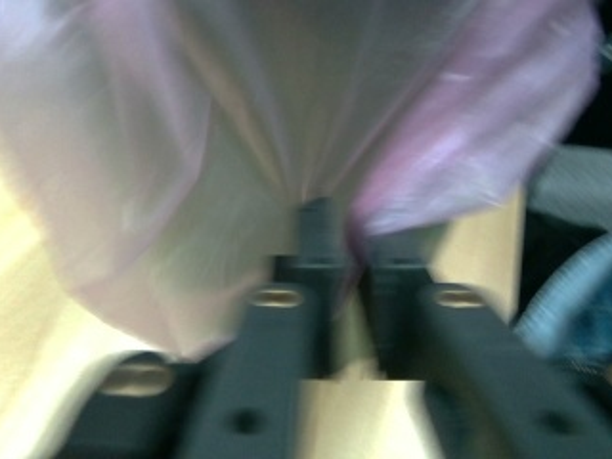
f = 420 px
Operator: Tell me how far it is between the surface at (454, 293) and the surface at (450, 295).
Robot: 0.1 cm.
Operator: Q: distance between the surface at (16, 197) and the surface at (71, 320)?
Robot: 14.6 cm.
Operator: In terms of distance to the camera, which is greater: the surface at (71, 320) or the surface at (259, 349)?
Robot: The surface at (71, 320).
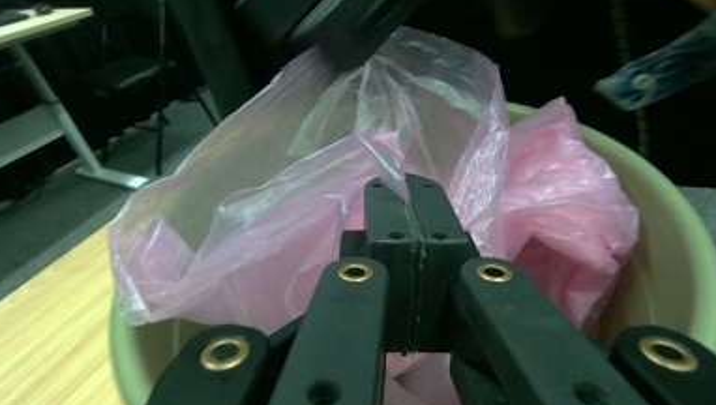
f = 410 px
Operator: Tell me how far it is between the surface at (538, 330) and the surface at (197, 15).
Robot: 155.6 cm.
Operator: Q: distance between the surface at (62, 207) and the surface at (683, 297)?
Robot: 219.9 cm.
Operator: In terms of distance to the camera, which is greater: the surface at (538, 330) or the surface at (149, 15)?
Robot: The surface at (149, 15).
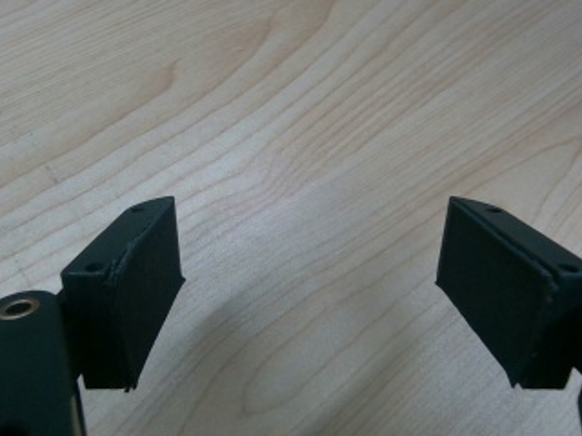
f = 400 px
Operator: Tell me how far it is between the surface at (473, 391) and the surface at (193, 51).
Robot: 16.4 cm.
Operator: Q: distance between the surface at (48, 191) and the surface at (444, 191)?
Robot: 13.7 cm.
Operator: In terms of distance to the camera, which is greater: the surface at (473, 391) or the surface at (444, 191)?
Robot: The surface at (444, 191).
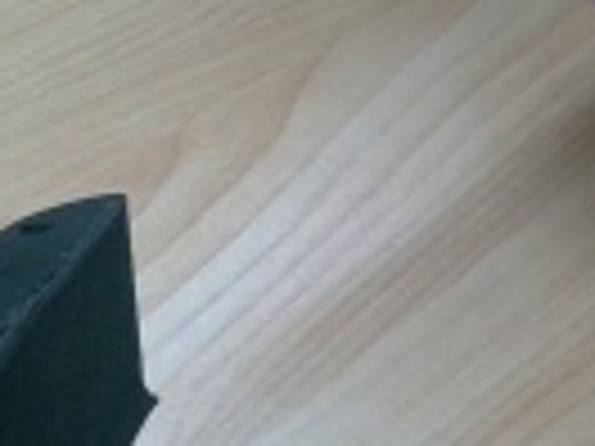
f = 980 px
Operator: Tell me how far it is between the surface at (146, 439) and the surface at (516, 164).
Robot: 11.3 cm.
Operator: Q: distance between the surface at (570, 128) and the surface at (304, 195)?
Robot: 7.3 cm.
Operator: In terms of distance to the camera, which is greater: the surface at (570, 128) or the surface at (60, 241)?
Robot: The surface at (570, 128).
